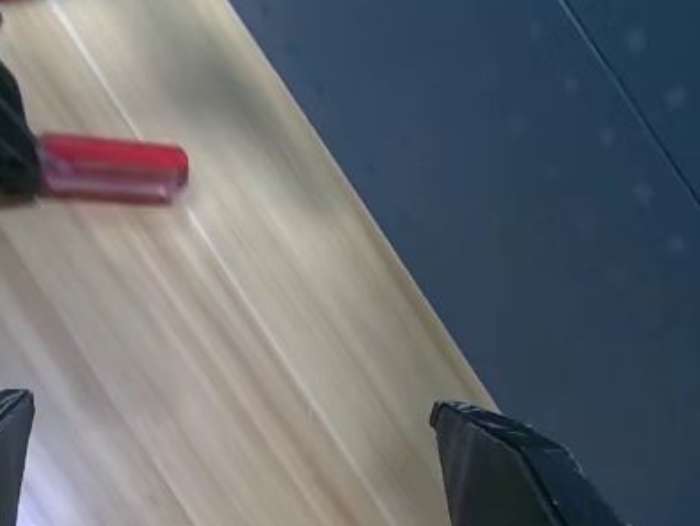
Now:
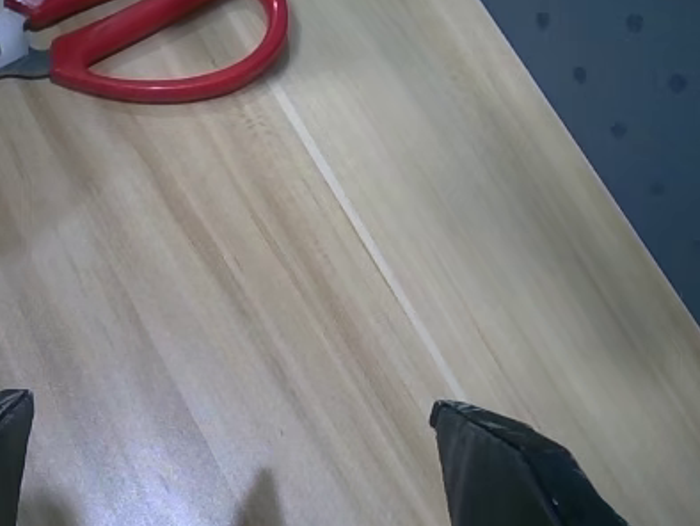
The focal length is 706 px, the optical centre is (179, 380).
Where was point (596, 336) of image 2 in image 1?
[285, 194]
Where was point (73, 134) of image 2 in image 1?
out of view
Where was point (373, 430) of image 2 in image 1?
[137, 244]
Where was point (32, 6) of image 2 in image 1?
out of view
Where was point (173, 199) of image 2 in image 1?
out of view
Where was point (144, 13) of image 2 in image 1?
out of view
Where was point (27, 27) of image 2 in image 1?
out of view
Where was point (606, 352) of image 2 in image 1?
[292, 204]
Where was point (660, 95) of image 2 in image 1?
[312, 34]
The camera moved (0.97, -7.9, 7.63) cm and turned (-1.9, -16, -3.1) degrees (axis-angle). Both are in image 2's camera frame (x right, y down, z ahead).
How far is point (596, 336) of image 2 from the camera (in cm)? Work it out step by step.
Same point in image 1: (285, 194)
Lens distortion: small
Corrected for the turn = (285, 194) rotated by (1.9, 16, 3.1) degrees = (516, 163)
Shift in y = 163 - 336 = -173 px
Pixels from centre = 163 - 380 = -217 px
Depth = (focal length * move down - pixels from centre * move ahead) / shift = (706 * (-7.9) - (-217) * 7.63) / (-173) = (-5577.4 - (-1655.71)) / (-173) = -3921.69 / (-173) = 22.7 cm
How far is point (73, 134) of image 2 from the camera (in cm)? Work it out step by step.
Same point in image 1: out of view, so can't triangulate
Depth by eye: about 22.1 cm
